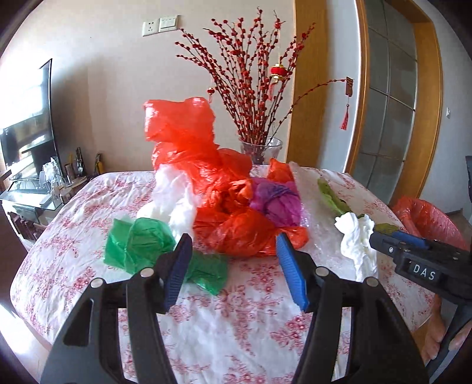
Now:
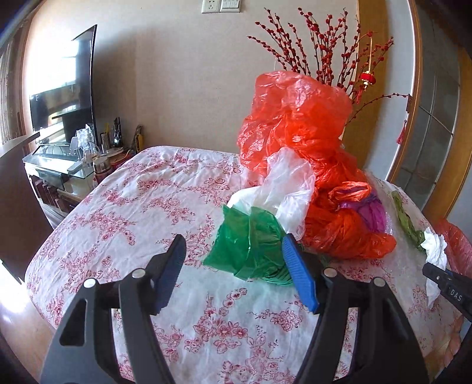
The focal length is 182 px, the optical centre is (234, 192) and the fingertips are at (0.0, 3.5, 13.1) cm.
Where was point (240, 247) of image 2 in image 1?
[122, 249]
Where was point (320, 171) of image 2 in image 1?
[214, 176]
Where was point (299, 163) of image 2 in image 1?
[176, 174]
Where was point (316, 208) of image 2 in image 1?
[212, 211]
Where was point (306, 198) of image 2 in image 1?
[190, 204]
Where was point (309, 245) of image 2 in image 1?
[207, 247]
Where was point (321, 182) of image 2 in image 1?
[219, 186]
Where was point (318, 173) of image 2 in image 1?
[213, 178]
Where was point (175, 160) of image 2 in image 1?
[115, 185]
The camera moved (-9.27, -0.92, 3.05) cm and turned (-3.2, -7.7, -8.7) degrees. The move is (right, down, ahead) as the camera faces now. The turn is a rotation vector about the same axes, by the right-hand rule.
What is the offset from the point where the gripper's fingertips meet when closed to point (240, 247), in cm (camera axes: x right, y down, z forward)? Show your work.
Match in image 1: (122, 249)
Lens distortion: too large to triangulate
Estimated depth ≈ 11.8 cm
Right of the camera = (x - centre x) * depth / focal length = (240 - 234) * 11.8 / 182 = 0.4 cm
Down from the camera = (y - centre y) * depth / focal length = (247 - 192) * 11.8 / 182 = 3.6 cm
From the fingertips = (right, down, depth) - fingertips = (0.4, 3.6, 11.8) - (0.0, 3.5, 13.1) = (0.4, 0.1, -1.3) cm
Between the fingers? yes
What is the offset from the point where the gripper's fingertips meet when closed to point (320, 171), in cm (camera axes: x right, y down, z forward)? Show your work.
Match in image 1: (214, 176)
Lens distortion: too large to triangulate
Estimated depth ≈ 19.7 cm
Right of the camera ≈ 10.2 cm
Down from the camera ≈ -2.5 cm
From the fingertips = (right, down, depth) - fingertips = (10.2, -2.5, 19.7) - (0.0, 3.5, 13.1) = (10.2, -6.0, 6.6) cm
Between the fingers? no
